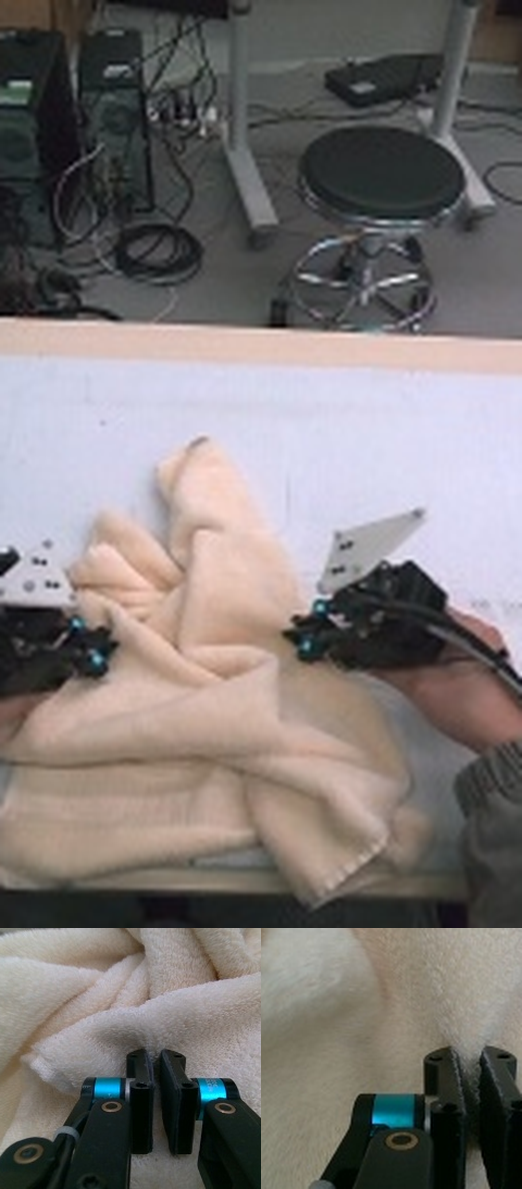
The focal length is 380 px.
Prompt: Can you tell if the spot at x=443, y=1075 is closer to the camera than the spot at x=341, y=1084? (Y/N)
Response: Y

Prompt: Which has the larger depth value, the spot at x=477, y=941 or the spot at x=491, y=1173? Reply in plain English.
Response: The spot at x=477, y=941 is farther.

Prompt: Guess how far the spot at x=505, y=1043 is from the lens. Roughly is fine. Reply in plain English.
Response: Looks like 12 cm.

Prompt: How far does the camera sit from the spot at x=489, y=1163? Roughly is fine. Reply in plain English.
Response: I'd estimate 9 cm.

Prompt: Estimate the distance between the camera and the spot at x=300, y=1080. Roughly is fine. Reply in plain English.
Response: That's 11 cm.

Prompt: Let me check the distance from the spot at x=443, y=1075 to the spot at x=489, y=1163. Roughly is fine. Reply in plain English.
Response: Estimated: 2 cm.

Prompt: Straight-line distance, the spot at x=491, y=1173 to the spot at x=505, y=1043? Roughly is fine. Reply in plain English.
Response: Approximately 5 cm.

